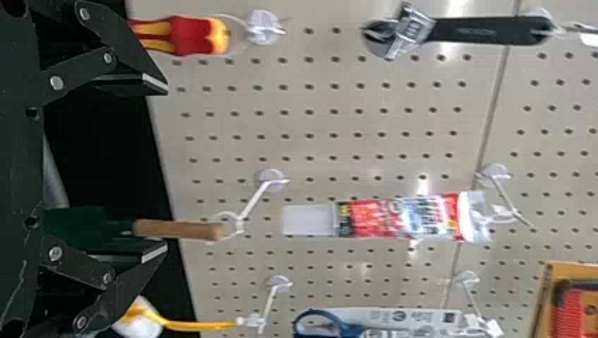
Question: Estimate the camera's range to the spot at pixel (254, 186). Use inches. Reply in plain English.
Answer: The camera is separated from the spot at pixel (254, 186) by 15.7 inches.

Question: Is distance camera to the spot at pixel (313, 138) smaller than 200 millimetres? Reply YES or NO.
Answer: NO

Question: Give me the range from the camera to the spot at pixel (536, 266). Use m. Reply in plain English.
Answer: In camera coordinates, the spot at pixel (536, 266) has a depth of 0.455 metres.

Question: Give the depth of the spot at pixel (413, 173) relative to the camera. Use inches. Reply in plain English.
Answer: From the viewpoint of this photo, the spot at pixel (413, 173) is 15.4 inches away.

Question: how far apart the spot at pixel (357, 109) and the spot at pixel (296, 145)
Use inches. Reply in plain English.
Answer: From the spot at pixel (357, 109) to the spot at pixel (296, 145) it is 3.3 inches.

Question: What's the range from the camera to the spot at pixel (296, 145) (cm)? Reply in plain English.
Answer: From where the picture was taken, the spot at pixel (296, 145) is about 37.6 centimetres away.

